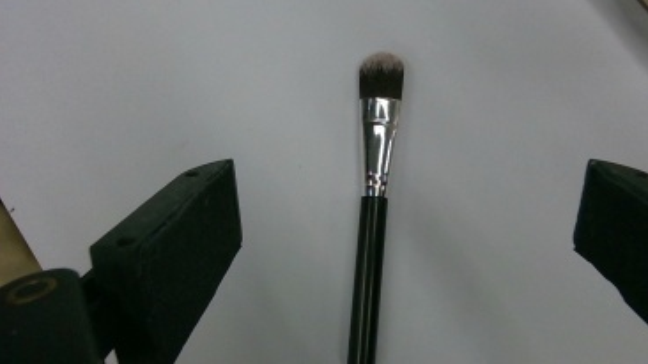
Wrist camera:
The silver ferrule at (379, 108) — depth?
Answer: 17.6 cm
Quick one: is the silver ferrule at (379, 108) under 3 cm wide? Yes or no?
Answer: Yes
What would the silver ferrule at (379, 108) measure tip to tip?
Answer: 4.4 cm
